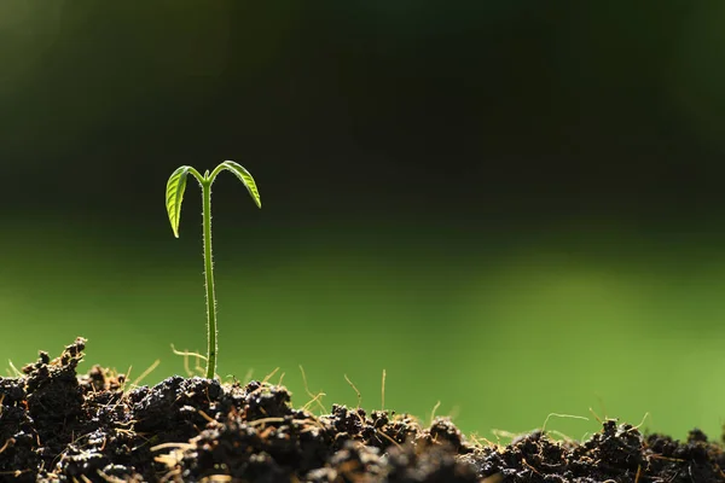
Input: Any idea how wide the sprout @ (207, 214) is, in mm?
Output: 26 mm.
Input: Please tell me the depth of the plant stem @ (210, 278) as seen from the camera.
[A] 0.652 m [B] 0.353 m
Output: [B]
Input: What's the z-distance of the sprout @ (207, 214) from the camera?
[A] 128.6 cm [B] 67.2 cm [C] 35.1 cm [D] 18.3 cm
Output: [C]
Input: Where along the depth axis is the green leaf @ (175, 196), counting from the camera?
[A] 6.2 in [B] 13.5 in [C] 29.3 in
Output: [B]
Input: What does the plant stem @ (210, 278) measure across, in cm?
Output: 0.2 cm.
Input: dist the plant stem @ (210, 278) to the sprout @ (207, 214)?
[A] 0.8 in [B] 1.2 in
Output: [A]
